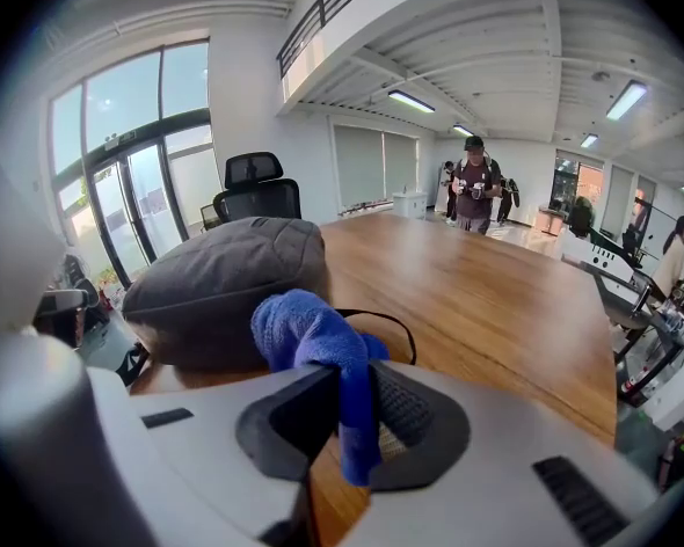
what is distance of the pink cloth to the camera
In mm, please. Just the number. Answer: Can't see any pink cloth
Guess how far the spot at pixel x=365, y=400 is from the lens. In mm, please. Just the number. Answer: 88
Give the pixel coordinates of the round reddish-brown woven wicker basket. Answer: Not in view
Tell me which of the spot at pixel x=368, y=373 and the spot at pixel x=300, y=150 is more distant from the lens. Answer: spot at pixel x=300, y=150
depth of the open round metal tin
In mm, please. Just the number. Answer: No open round metal tin in view
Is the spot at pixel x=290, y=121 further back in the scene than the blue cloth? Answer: Yes
